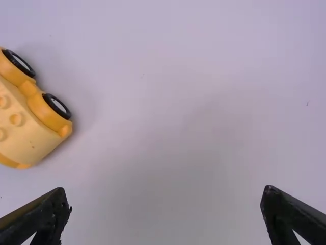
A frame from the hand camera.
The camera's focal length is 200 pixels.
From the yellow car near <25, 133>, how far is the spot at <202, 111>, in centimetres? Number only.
14.0
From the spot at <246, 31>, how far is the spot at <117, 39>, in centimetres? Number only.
12.3
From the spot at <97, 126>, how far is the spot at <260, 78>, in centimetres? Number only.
15.8
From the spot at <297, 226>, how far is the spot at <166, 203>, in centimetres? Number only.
12.0
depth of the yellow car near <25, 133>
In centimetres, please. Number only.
13.7
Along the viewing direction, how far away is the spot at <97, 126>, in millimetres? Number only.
177
